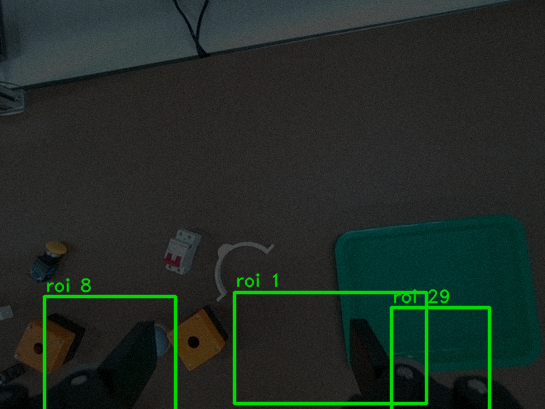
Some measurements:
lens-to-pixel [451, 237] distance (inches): 23.8
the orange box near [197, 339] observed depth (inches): 23.3
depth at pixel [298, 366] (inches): 24.7
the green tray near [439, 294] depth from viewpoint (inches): 23.8
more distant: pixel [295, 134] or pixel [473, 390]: pixel [295, 134]
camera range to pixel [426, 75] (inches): 24.5
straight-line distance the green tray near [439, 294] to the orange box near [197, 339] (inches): 17.8
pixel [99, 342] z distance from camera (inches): 26.2
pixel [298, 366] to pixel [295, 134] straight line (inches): 17.6
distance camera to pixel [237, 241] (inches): 25.4
